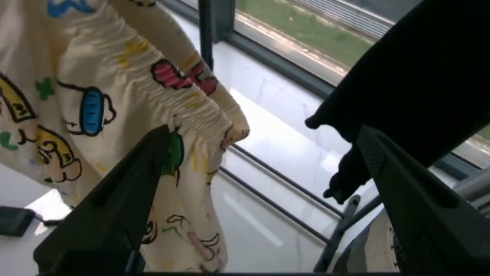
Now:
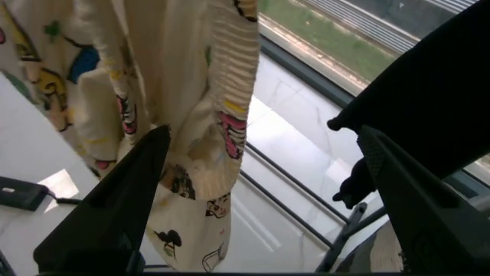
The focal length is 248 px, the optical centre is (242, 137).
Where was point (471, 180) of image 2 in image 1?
[459, 162]
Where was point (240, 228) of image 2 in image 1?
[236, 232]
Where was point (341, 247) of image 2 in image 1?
[337, 242]
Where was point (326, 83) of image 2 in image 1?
[312, 77]
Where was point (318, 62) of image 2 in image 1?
[304, 56]
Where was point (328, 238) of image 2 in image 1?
[325, 234]
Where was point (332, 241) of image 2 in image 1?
[329, 237]
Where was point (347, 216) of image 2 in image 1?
[342, 210]
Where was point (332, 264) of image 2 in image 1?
[330, 259]
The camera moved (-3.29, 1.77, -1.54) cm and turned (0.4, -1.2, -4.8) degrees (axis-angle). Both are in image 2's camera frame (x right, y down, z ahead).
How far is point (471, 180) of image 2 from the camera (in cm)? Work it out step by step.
In image 1: (459, 162)
Lens distortion: too large to triangulate
Estimated depth ≈ 122.9 cm
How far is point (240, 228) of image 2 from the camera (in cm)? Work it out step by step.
In image 1: (236, 232)
Lens distortion: small
Corrected for the turn = (236, 232) rotated by (-0.4, 1.2, 4.8) degrees = (233, 233)
Shift in x = 233 - 240 = -7 px, too small to triangulate
Estimated depth ≈ 109.3 cm
